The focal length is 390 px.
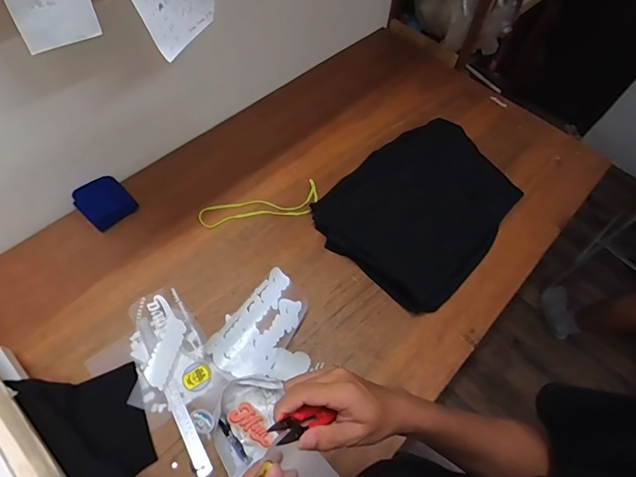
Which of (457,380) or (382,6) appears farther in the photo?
(457,380)

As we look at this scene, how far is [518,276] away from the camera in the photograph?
0.947 m

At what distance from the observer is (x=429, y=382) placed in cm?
81.3

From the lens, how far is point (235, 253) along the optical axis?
0.928 metres

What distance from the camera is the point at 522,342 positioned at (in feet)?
5.581

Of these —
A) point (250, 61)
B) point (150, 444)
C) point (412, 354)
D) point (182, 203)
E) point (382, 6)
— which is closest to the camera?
point (150, 444)

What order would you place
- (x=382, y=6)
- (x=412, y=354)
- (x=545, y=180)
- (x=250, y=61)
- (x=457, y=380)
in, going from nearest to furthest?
(x=412, y=354)
(x=545, y=180)
(x=250, y=61)
(x=382, y=6)
(x=457, y=380)

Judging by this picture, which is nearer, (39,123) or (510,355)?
(39,123)

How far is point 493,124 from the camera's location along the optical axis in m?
1.246

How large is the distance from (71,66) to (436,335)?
1012 millimetres

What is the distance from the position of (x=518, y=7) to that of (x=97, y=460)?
155.9 cm

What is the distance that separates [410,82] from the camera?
1373mm

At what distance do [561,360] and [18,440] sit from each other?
1.881m

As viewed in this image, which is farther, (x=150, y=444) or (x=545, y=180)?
(x=545, y=180)

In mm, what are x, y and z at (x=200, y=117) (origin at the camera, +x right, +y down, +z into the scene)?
(-327, -334, 1077)

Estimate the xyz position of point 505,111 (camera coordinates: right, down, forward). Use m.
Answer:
(0.606, -0.408, 1.255)

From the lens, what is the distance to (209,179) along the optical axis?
100.6 centimetres

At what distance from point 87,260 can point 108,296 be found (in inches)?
4.28

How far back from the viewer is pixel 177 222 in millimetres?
949

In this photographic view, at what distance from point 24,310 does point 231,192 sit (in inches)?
20.39

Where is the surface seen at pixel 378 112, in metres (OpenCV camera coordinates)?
(0.188, -0.390, 1.208)

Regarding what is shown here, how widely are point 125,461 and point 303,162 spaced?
2.550ft

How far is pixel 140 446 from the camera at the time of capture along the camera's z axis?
698mm
